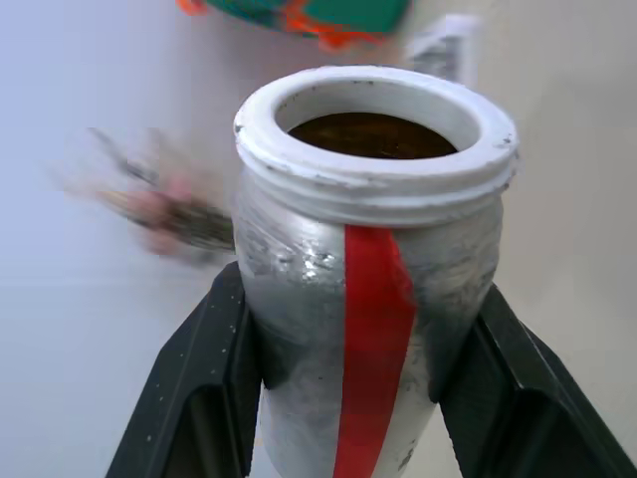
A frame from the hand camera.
[INFO] far object the open-mouthed silvery-grey jar near (x=368, y=270) vs pixel (x=444, y=403): Pixel (x=444, y=403).
[INFO] direct distance pixel (x=465, y=382)–the open-mouthed silvery-grey jar near (x=368, y=270): 3.4 centimetres.
[INFO] point-to-point distance pixel (x=385, y=421)–pixel (x=482, y=233): 4.1 centimetres.
[INFO] pixel (x=286, y=350) depth (from camera): 6.7 centimetres.
[INFO] pixel (x=308, y=414) ↔ pixel (x=444, y=403) distance: 2.9 centimetres.
[INFO] camera-to-pixel (x=465, y=382) distance: 7.2 centimetres.
[INFO] Euclidean distance pixel (x=286, y=350) to pixel (x=358, y=393): 1.5 centimetres.
